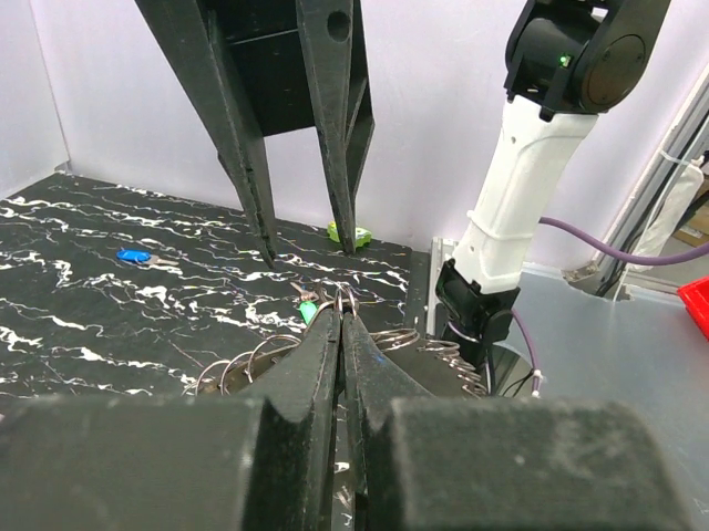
1. If I'm looking through this camera, how far away is the surface at (431,490)?
A. 3.0 cm
B. 6.4 cm
A
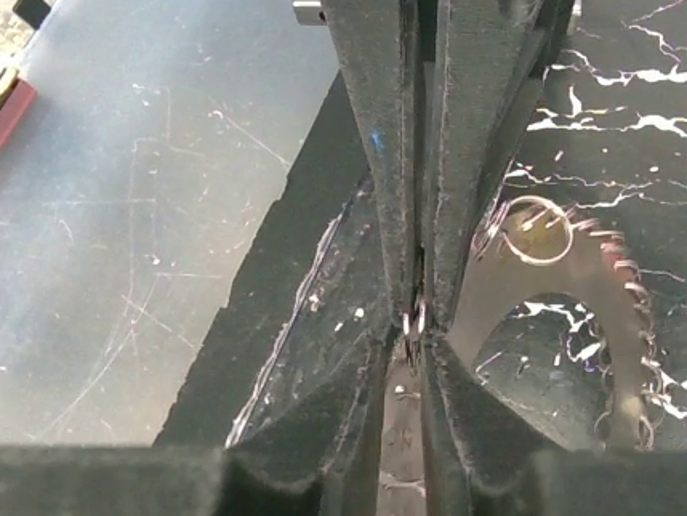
2. If I'm looking through this camera, how far away is the surface at (453,172)?
A. 13.1 cm
B. 6.4 cm
A
